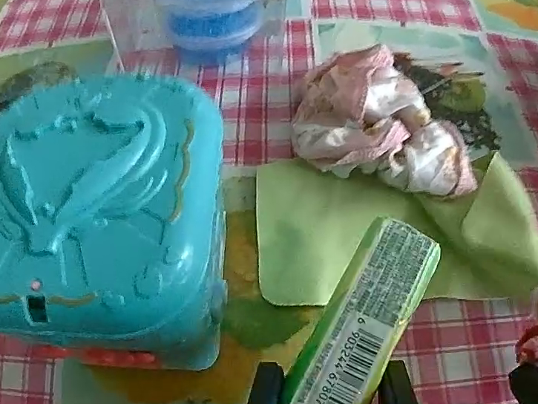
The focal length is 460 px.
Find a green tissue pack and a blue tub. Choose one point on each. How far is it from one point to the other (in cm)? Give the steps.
Green tissue pack: at (366, 327), depth ≈ 11.4 cm
Blue tub: at (210, 5), depth ≈ 20.3 cm
Difference across the image ≈ 16.3 cm
Depth difference = 20.3 - 11.4 = 8.9 cm
Total distance = √(difference across the image² + depth difference²) = √(16.3² + 8.9²) = 18.6 cm
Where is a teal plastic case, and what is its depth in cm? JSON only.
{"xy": [88, 201], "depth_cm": 10.1}
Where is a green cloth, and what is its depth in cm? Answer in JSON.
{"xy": [476, 225], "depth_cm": 19.0}
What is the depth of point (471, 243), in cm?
18.8
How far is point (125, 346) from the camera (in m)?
0.111
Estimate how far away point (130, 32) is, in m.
0.208
